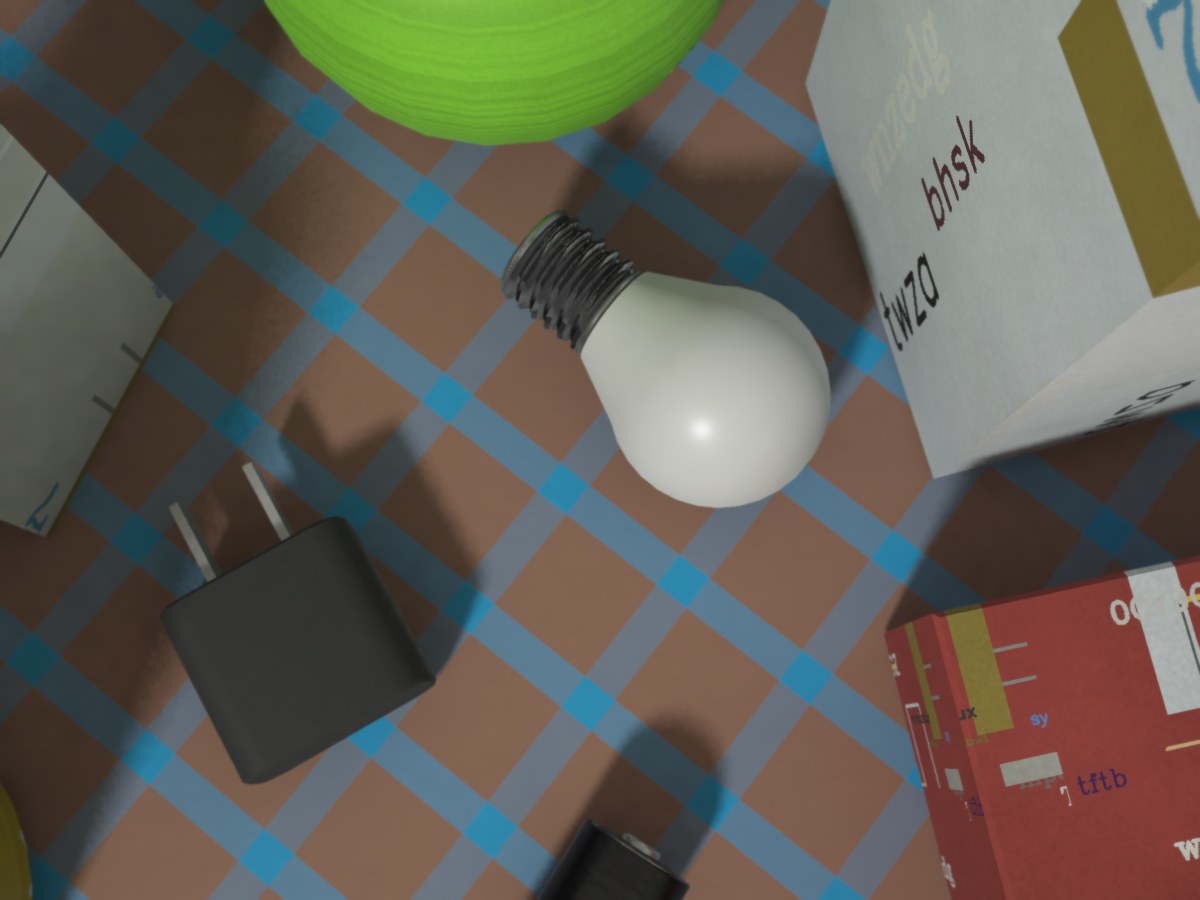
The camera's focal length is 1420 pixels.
In this image, the depth of the bulb at (680, 366) is roughly 20cm.
Seen from the camera, the charger at (292, 642) lies at a depth of 21cm.
Seen from the camera, pixel (523, 100) lies at a depth of 20cm.
